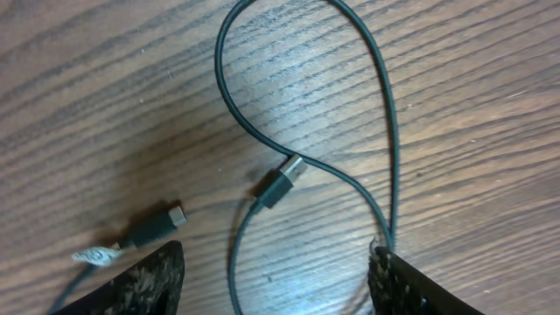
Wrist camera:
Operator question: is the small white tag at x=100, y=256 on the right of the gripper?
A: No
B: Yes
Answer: A
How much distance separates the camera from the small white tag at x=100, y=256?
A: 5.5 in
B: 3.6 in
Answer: A
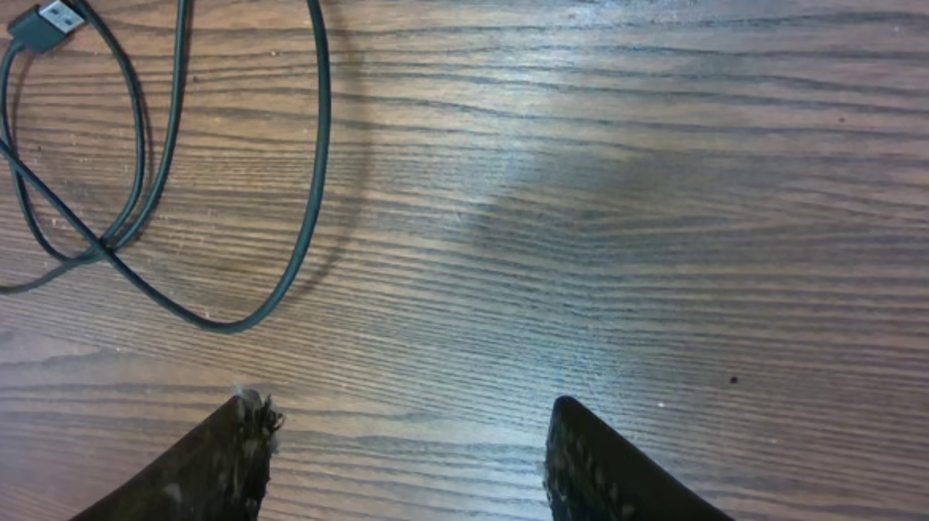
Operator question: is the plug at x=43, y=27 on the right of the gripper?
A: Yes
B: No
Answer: B
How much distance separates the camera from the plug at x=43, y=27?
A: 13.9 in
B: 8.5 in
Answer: B
